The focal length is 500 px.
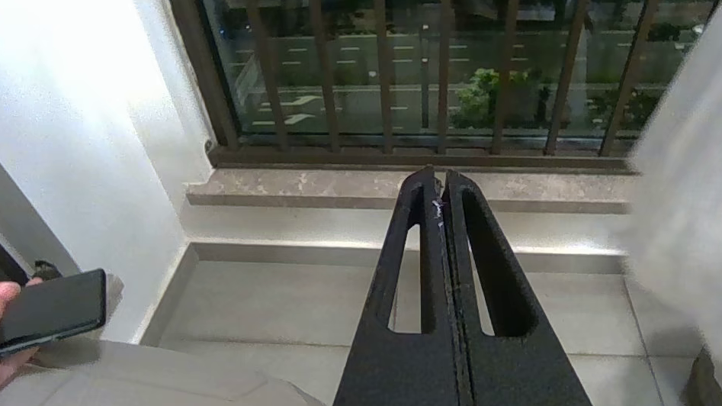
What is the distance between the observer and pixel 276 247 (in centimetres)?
135.5

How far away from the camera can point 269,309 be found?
1.292 meters

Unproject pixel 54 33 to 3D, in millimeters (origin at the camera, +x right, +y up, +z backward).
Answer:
(-541, 300, -915)

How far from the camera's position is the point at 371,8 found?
98.2 centimetres

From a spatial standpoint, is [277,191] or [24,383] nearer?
[24,383]

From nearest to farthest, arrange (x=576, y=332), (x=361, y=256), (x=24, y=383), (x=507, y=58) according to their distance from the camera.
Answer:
(x=24, y=383) < (x=507, y=58) < (x=576, y=332) < (x=361, y=256)

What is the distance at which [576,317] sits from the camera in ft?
3.886

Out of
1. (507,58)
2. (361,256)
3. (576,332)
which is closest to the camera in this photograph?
(507,58)

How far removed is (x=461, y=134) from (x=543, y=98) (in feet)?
0.665

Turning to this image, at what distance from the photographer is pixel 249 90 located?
119.7 centimetres

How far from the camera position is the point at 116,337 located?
3.654ft

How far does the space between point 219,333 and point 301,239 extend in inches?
12.23

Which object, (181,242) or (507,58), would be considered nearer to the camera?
(507,58)

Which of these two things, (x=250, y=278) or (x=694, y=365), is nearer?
(x=694, y=365)

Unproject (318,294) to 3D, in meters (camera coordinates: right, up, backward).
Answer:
(-0.109, -0.237, -1.308)

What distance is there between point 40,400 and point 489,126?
0.982 meters

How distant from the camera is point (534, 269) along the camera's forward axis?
50.46 inches

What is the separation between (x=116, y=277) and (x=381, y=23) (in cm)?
75.3

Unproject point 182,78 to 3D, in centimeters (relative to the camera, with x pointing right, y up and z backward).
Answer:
(-38.9, 27.3, -111.9)

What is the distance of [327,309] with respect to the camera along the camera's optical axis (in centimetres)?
127.5

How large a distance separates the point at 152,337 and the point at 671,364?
1.213 metres

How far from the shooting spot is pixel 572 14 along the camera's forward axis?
0.933 meters

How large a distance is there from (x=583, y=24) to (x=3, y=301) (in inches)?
38.94
